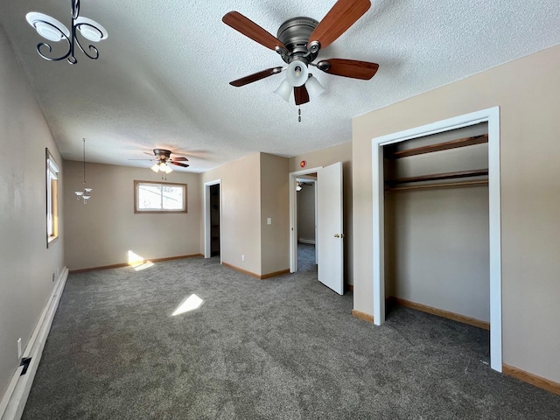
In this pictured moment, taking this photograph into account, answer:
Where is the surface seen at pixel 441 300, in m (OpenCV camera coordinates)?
(1.99, 1.12, 2.81)

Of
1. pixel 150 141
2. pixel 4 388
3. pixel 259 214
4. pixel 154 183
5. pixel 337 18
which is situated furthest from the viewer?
pixel 154 183

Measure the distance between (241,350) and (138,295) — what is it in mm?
2319

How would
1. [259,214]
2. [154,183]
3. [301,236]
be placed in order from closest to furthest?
[259,214] < [154,183] < [301,236]

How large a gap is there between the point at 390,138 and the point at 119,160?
5.26 metres

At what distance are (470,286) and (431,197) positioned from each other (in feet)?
3.61

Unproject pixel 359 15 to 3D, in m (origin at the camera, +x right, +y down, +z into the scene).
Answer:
(0.37, -0.92, 1.08)

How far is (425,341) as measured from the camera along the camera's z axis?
225 centimetres

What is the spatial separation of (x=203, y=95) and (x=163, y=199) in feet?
15.3

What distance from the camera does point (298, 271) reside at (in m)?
4.79

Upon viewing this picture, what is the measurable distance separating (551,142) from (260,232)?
3676 millimetres

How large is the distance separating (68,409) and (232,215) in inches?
152

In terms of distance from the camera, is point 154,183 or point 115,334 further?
point 154,183

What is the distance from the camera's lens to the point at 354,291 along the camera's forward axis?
277cm

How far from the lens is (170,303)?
3.22 m

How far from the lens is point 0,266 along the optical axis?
4.50ft

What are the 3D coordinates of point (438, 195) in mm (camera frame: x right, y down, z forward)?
(1955, -178, 2805)

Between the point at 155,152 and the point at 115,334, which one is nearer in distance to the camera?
the point at 115,334

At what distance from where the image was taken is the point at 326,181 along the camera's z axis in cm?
384

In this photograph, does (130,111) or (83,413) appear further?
(130,111)

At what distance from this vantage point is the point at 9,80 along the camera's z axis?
1.55 m

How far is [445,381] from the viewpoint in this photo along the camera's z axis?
1737mm

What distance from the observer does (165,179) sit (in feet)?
20.0
